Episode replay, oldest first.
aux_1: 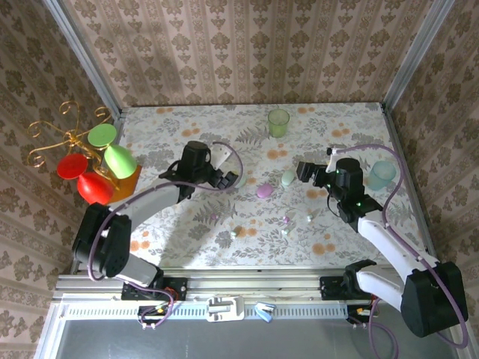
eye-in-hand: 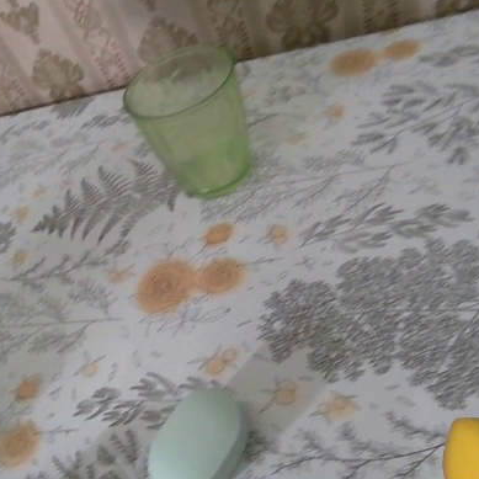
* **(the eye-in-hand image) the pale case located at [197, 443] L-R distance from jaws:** Left 2 mm.
